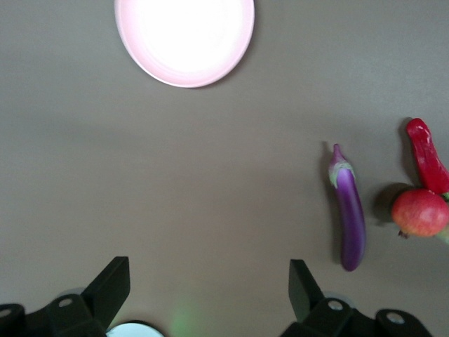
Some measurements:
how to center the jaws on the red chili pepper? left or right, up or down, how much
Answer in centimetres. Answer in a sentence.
I'd say 34.6 centimeters to the right and 3.2 centimeters up.
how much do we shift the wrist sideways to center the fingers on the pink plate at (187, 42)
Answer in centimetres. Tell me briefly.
Roughly 5.0 centimeters to the left for the pink plate.
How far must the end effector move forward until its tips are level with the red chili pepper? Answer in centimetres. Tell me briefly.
About 27.8 centimeters, forward only.
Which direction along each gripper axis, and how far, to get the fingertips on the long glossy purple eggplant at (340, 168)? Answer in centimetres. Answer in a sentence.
Shift 19.1 centimeters to the right, 4.3 centimeters up and 27.2 centimeters forward.
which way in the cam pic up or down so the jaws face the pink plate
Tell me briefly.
Looks like up.
